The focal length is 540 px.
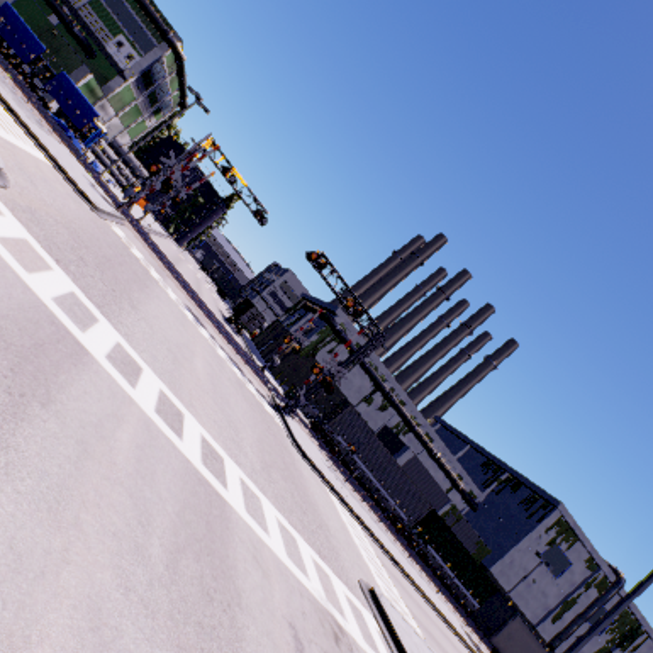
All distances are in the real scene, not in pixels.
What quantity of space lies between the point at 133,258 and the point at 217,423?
13.2 meters

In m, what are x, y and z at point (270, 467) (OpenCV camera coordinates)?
(-1.85, 4.57, 17.60)

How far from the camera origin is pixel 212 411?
51.5 feet

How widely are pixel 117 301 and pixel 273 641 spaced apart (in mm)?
10291

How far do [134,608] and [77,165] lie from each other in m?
31.5

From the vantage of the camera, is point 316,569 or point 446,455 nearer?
point 316,569

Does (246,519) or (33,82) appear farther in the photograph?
(33,82)

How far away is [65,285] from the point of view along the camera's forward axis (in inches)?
440

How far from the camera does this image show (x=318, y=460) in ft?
105

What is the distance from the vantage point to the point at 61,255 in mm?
12894

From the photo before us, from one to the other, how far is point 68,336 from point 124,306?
6393 millimetres

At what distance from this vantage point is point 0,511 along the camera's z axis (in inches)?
174

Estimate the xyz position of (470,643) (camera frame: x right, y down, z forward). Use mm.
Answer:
(9065, 20088, 34834)

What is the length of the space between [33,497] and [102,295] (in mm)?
9519

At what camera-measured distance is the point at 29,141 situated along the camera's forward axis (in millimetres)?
22494

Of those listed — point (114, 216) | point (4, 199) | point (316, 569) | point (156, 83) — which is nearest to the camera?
point (4, 199)

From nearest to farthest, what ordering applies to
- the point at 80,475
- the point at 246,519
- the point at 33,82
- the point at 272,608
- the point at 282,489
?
the point at 80,475 < the point at 272,608 < the point at 246,519 < the point at 282,489 < the point at 33,82

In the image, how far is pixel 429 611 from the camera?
29.7m

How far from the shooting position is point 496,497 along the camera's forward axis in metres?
68.2

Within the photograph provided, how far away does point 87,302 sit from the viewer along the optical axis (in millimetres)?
11805

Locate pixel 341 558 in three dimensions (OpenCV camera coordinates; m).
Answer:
(0.45, 7.31, 17.14)

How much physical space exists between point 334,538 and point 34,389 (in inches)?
569

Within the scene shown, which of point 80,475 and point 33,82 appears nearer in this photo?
point 80,475
